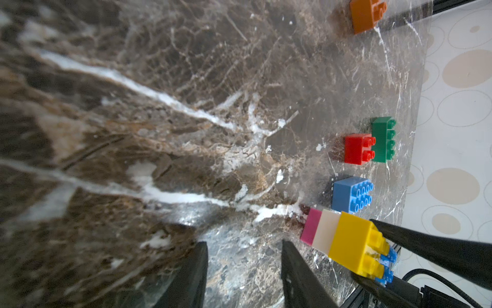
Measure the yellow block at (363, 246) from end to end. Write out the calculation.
Real span ~ 4.3 cm
Edge pixels: (333, 237), (387, 254)
Span in the image = sqrt((387 - 333)**2 + (254 - 237)**2) = 57 px
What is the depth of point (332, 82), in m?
0.180
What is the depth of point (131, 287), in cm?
7.9
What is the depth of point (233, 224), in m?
0.113
